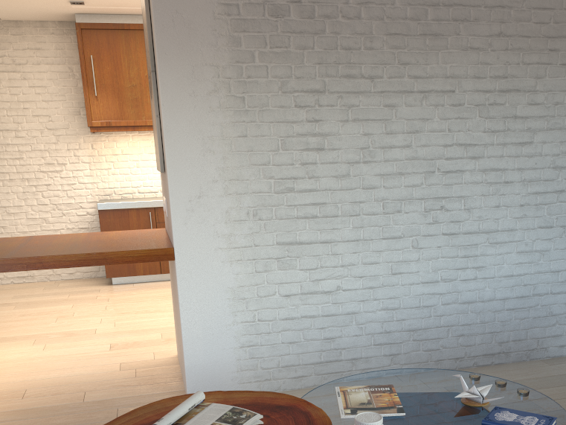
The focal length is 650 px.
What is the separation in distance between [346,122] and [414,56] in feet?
1.73

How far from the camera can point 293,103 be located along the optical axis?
12.2ft

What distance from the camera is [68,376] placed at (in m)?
4.30

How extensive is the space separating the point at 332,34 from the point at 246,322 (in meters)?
1.65

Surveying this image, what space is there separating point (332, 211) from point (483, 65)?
1220mm

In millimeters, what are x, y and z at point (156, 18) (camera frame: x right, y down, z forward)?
(-626, -942, 3530)

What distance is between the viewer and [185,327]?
12.1 ft

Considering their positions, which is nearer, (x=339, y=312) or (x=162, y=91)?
(x=162, y=91)

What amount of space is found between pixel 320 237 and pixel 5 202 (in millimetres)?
5103

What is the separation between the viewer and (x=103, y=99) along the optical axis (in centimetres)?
739

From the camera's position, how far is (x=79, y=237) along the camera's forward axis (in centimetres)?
422

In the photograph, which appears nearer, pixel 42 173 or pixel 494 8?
pixel 494 8

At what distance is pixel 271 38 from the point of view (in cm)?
366

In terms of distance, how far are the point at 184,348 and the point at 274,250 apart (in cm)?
76

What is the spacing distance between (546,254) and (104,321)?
3736mm

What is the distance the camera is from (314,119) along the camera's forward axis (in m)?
3.74

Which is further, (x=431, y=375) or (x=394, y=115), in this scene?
(x=394, y=115)

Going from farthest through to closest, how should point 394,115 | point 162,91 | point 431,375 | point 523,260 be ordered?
1. point 523,260
2. point 394,115
3. point 162,91
4. point 431,375

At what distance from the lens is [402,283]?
155 inches

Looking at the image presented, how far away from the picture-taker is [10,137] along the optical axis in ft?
25.0

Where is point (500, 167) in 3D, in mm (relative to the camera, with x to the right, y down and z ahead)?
(1327, -268, 4012)

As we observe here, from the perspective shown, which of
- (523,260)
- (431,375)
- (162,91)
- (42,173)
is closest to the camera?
(431,375)

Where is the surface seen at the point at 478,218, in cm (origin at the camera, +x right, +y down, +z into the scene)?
(121, 3, 401)
